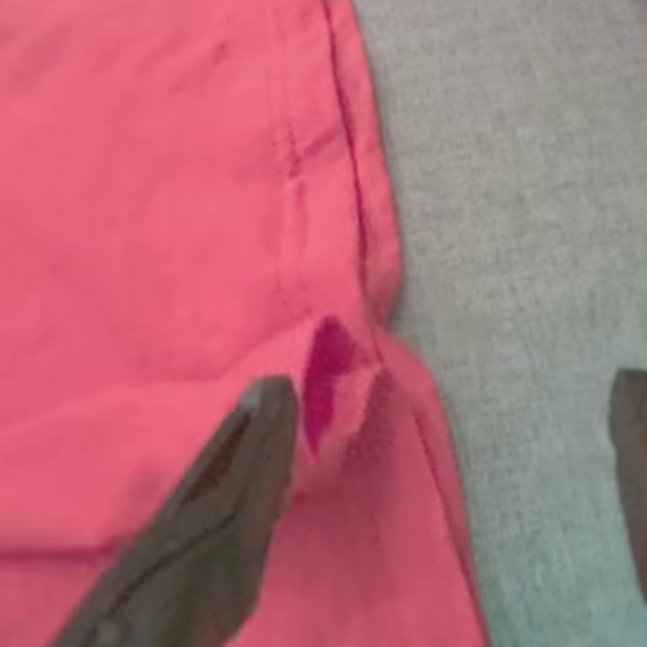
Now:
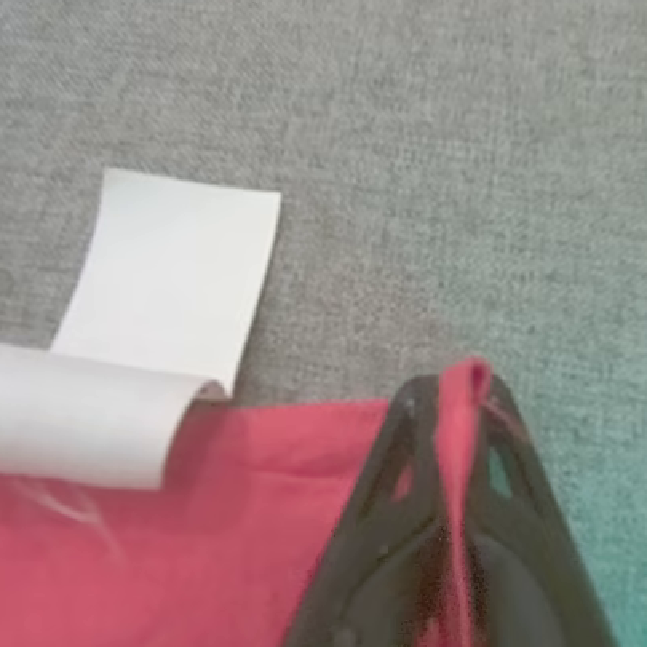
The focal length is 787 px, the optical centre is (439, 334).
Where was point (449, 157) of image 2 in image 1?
out of view
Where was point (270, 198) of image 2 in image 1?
out of view
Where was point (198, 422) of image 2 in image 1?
out of view
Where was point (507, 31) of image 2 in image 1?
out of view
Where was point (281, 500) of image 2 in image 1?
out of view
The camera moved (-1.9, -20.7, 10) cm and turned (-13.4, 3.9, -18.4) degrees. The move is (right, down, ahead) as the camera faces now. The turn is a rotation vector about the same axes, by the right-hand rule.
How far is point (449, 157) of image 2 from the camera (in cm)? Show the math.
In image 1: out of view, so can't triangulate
Estimated depth ≈ 11.9 cm
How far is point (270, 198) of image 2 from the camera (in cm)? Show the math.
In image 1: out of view, so can't triangulate
Estimated depth ≈ 11.4 cm
